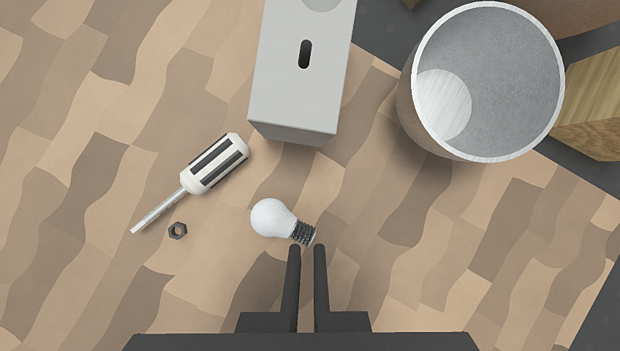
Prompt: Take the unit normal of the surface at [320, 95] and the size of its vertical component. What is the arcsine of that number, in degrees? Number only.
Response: 90

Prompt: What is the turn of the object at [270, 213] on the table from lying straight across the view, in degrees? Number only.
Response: 27

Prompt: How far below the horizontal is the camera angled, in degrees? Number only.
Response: 86

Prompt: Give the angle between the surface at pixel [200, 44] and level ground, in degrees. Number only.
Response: 0

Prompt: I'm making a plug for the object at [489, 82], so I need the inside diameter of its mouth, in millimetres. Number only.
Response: 72

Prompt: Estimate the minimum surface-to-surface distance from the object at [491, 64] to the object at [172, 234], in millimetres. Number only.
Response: 146

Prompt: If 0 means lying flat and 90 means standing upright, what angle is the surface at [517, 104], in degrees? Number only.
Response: 77

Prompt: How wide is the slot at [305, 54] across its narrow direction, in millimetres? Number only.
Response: 5

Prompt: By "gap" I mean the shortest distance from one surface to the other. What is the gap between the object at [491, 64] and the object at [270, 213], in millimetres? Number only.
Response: 77

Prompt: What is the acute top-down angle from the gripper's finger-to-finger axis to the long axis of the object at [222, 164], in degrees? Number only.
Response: 39

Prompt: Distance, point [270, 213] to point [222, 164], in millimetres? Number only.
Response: 40

